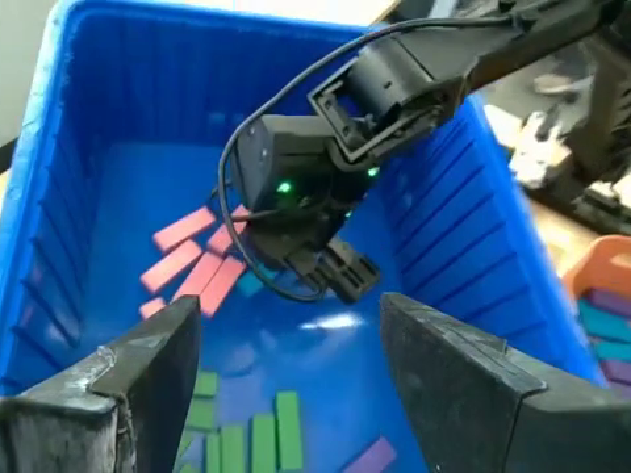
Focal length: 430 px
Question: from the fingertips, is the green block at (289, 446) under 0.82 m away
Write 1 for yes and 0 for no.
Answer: 1

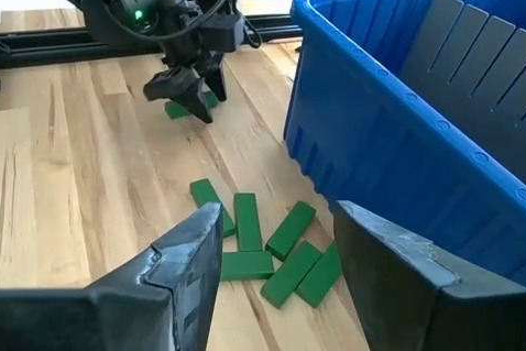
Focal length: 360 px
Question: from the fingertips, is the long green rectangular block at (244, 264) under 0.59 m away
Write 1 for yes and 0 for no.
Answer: 1

